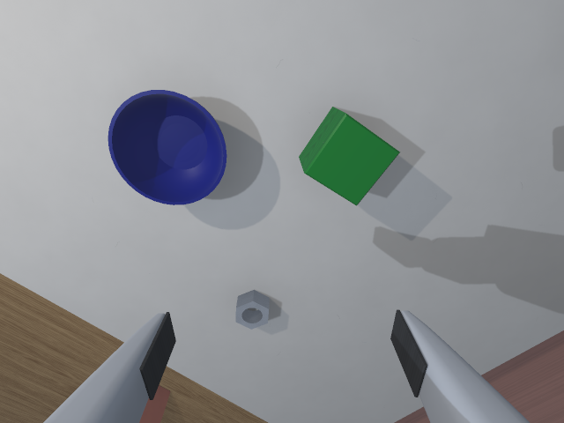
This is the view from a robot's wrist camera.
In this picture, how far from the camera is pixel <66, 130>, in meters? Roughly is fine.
0.27 m
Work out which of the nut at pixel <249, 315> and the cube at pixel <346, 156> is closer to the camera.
the cube
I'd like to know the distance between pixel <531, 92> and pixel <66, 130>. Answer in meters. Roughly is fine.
0.43 m
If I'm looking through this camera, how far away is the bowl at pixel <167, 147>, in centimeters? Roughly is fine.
27 cm
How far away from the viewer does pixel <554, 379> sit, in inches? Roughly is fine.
17 in
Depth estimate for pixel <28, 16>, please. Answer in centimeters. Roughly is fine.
23 cm
